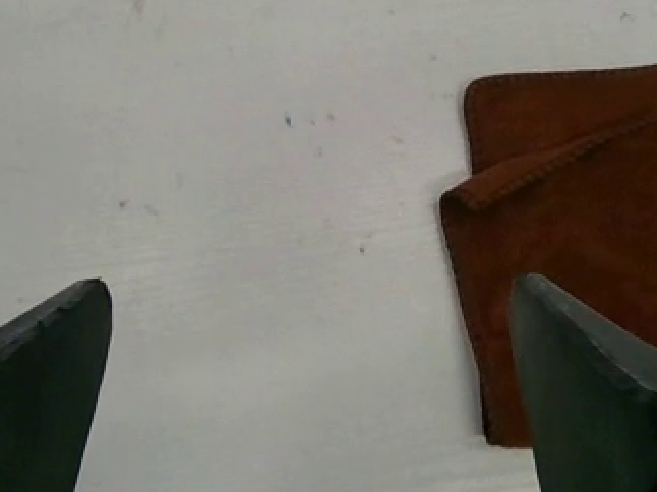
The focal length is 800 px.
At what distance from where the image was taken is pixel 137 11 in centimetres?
34.1

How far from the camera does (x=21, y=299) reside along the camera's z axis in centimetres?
33.0

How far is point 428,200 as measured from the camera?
0.34 m

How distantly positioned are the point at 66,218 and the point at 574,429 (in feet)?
0.87

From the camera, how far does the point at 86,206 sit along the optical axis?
1.094 ft

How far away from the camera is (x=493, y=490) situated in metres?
0.33

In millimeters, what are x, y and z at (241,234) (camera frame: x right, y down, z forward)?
(-36, -5, 333)

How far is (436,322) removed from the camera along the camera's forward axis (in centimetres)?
33.0

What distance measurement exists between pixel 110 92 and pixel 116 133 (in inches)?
0.72

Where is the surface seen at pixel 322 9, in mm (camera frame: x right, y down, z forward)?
(-3, -105, 342)

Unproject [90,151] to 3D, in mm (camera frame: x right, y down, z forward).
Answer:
(-100, -40, 336)

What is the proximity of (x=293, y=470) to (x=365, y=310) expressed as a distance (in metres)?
0.07

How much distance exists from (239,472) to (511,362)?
0.12 meters

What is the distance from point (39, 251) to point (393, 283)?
0.15 metres

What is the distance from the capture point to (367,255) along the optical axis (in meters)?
0.33

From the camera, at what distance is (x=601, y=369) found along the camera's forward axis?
0.10 meters

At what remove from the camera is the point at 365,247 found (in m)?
0.33
